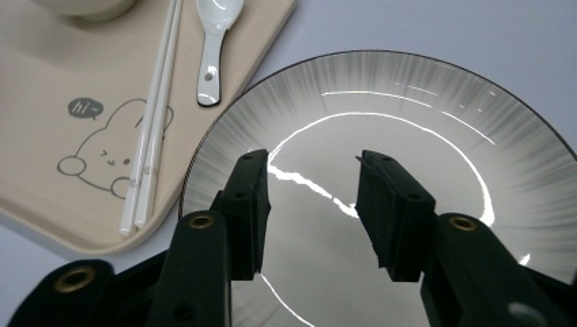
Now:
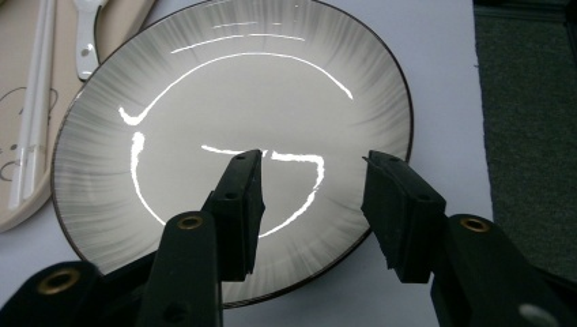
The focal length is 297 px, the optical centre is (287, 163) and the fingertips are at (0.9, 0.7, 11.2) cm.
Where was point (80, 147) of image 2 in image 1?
[204, 188]
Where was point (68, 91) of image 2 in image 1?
[185, 113]
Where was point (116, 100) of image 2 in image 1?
[241, 139]
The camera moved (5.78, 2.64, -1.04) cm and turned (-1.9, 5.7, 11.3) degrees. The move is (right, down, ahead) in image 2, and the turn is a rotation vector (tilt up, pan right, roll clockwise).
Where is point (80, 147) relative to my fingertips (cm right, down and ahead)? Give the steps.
Match in image 1: (204, 188)
Lens distortion: small
With the camera's turn undone = (204, 188) rotated by (1.9, -5.7, -11.3) degrees = (177, 198)
Disparity in x = 177 - 80 = 97 px
Pixels from centre = 177 - 287 = -110 px
Depth = (focal length × move right - pixels from centre × move ahead) / disparity = (297 × 5.78 - (-110) × (-1.04)) / 97 = (1716.66 - 114.4) / 97 = 1602.26 / 97 = 16.5 cm
Right of the camera = (x - centre x) × depth / focal length = (80 - 287) × 16.5 / 297 = -11.5 cm
Down from the camera = (y - centre y) × depth / focal length = (147 - 163) × 16.5 / 297 = -0.9 cm
Offset = (right, down, depth) - fingertips = (-11.5, -0.9, 16.5) - (0.9, 0.7, 11.2) = (-12.4, -1.6, 5.3) cm
Between the fingers? no
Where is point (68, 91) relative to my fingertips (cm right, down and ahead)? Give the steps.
Match in image 1: (185, 113)
Lens distortion: small
With the camera's turn undone = (185, 113) rotated by (1.9, -5.7, -11.3) degrees = (141, 126)
Disparity in x = 141 - 68 = 73 px
Pixels from centre = 141 - 287 = -146 px
Depth = (focal length × move right - pixels from centre × move ahead) / disparity = (297 × 5.78 - (-146) × (-1.04)) / 73 = (1716.66 - 151.84) / 73 = 1564.82 / 73 = 21.4 cm
Right of the camera ≈ -16.0 cm
Down from the camera ≈ -5.2 cm
Offset = (right, down, depth) - fingertips = (-16.0, -5.2, 21.4) - (0.9, 0.7, 11.2) = (-16.9, -5.9, 10.2) cm
Between the fingers? no
